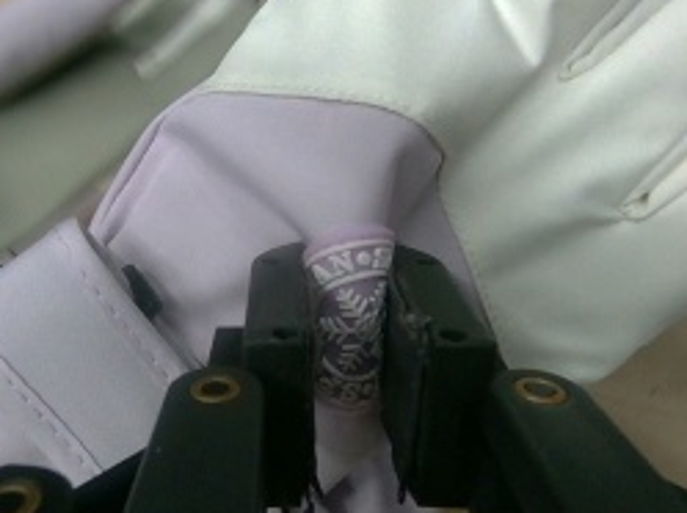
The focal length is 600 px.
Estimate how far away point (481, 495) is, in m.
0.08
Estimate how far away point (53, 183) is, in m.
0.24
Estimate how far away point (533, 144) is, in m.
0.13
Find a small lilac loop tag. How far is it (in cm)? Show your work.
Location: (346, 255)
Opposite edges: (349, 230), (349, 409)
Size in pixels = 409 − 230 = 179 px
Actual size ≈ 3.0 cm
Depth = focal length × actual size ÷ size in pixels = 600 × 3.0 ÷ 179 = 10.1 cm
